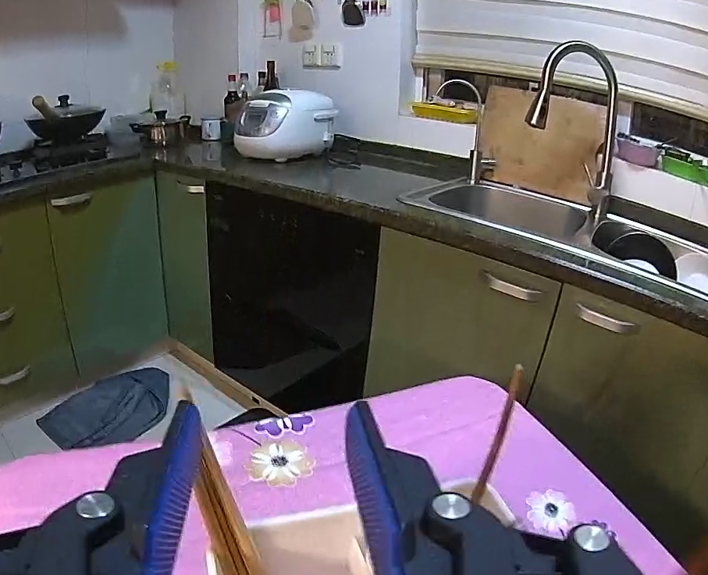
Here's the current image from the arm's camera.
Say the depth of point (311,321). roughly 126.3 cm
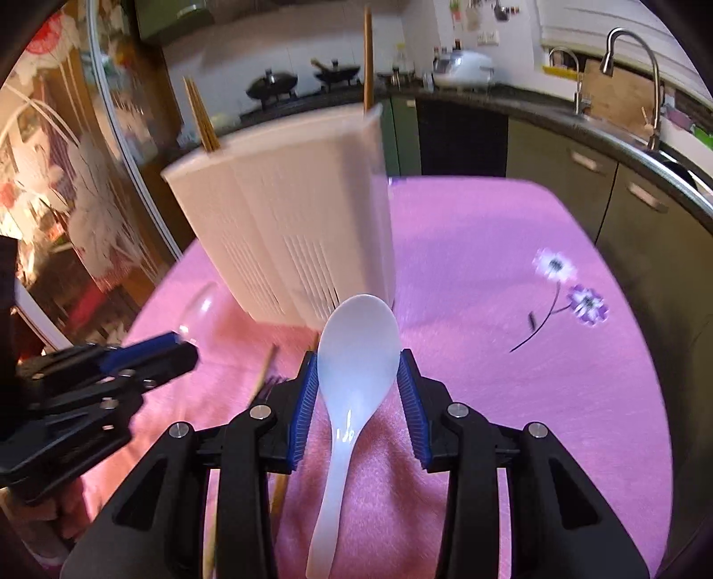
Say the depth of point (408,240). roughly 29.4 cm
